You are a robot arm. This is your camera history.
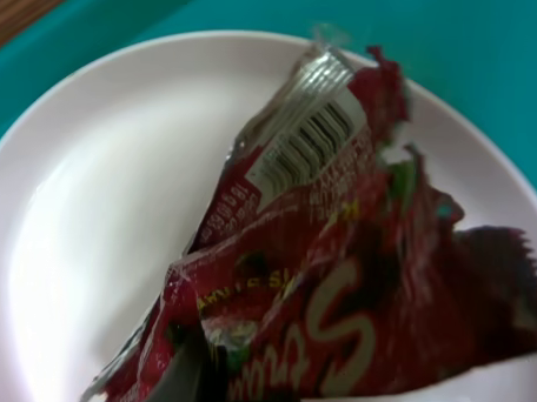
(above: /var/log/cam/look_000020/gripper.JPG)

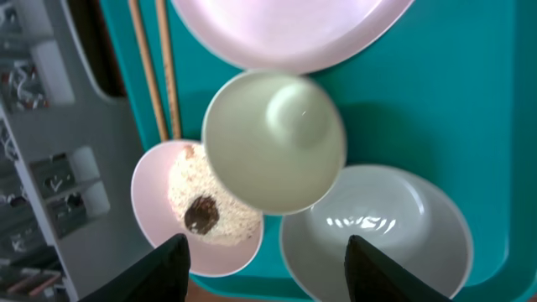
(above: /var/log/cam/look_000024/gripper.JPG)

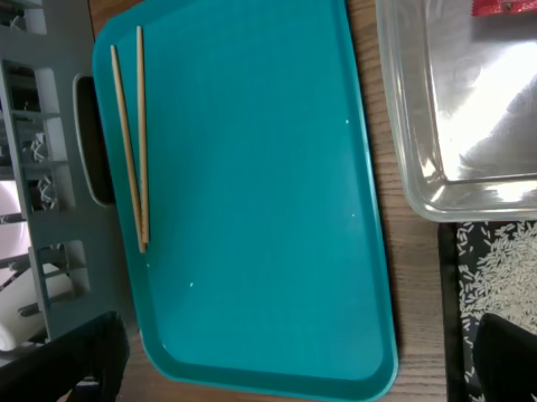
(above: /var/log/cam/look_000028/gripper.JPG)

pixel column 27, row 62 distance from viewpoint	38.6 cm
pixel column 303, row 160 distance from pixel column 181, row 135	14.5 cm
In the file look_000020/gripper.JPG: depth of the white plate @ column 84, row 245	12.7 cm
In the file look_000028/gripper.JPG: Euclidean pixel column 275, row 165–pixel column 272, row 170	0.6 cm
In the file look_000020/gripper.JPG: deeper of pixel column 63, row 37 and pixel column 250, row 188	Pixel column 63, row 37
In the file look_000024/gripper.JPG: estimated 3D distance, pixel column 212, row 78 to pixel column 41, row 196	15.3 cm
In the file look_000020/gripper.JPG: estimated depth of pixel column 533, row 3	10.7 cm
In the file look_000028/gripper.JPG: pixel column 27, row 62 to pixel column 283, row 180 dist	28.9 cm
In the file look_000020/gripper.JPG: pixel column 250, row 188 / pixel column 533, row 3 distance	8.8 cm
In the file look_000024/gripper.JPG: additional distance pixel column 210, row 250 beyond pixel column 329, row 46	6.6 cm
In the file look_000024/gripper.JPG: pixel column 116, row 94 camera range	25.3 cm
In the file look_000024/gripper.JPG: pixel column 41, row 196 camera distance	19.0 cm
